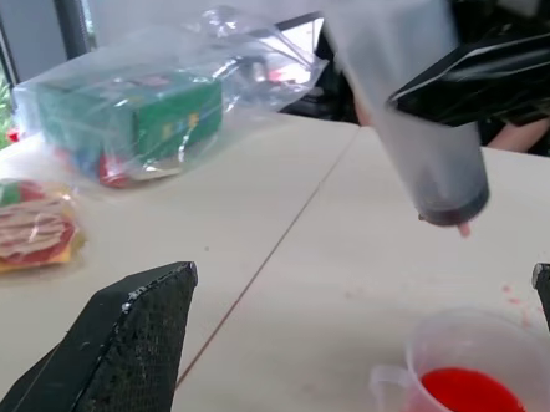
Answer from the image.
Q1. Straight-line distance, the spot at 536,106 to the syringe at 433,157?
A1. 4.3 cm.

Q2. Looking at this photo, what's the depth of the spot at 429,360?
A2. 26.7 cm.

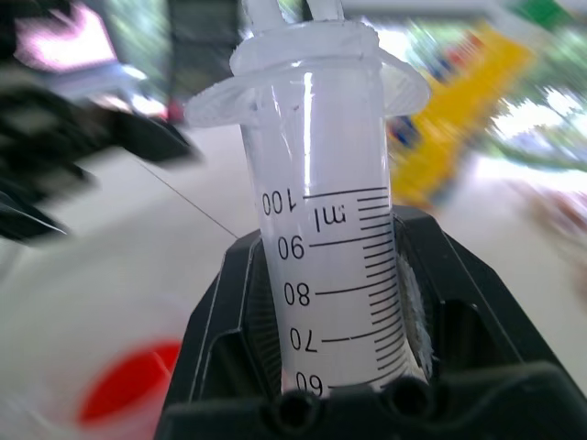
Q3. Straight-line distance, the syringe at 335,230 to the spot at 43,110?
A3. 17.0 cm.

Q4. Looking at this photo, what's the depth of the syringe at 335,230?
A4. 7.5 cm.

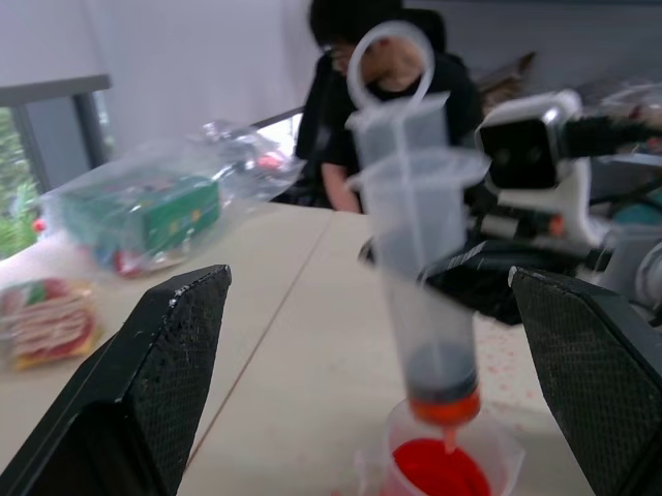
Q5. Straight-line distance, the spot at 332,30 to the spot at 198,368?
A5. 93.9 cm.

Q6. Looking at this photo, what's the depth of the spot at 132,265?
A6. 50.1 cm.

